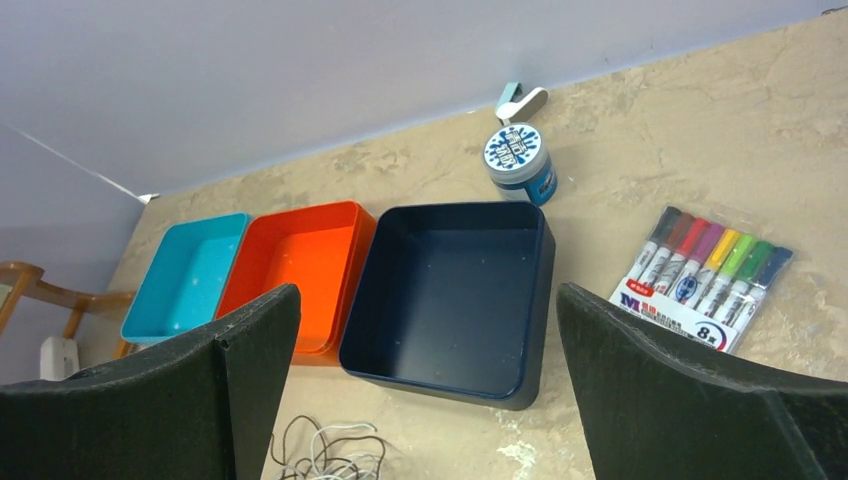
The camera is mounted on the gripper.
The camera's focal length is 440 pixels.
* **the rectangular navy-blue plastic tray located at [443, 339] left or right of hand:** right
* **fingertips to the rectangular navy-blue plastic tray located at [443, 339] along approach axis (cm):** 12.1
